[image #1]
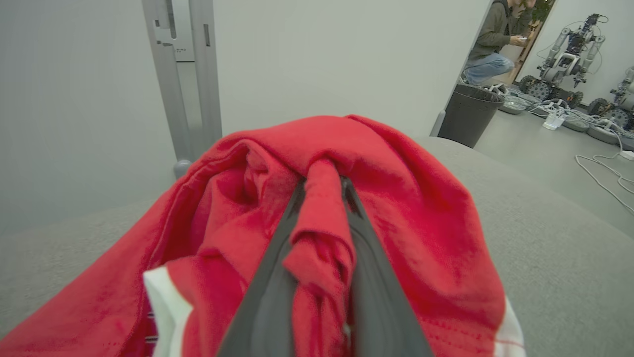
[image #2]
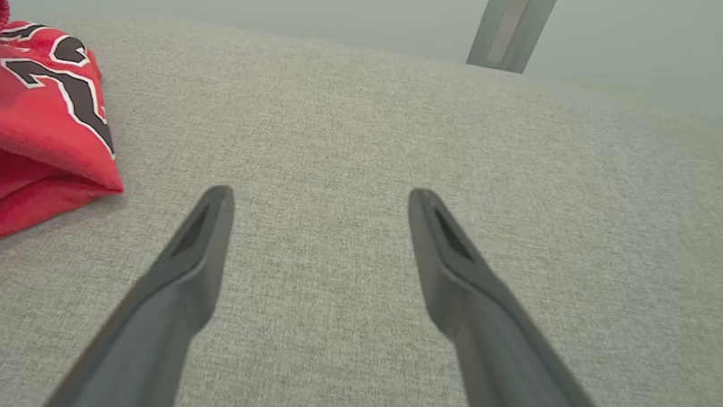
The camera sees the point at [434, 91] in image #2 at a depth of 361 mm.
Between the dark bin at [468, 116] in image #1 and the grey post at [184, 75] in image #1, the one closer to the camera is the grey post.
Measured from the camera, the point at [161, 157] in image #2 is 238 mm away.
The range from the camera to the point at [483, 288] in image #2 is 79 mm.
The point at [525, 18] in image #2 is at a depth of 694 mm.
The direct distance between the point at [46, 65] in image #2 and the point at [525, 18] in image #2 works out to 672 mm.
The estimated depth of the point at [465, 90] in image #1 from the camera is 1232 mm.
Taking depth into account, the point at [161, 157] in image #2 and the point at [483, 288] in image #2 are 213 mm apart.
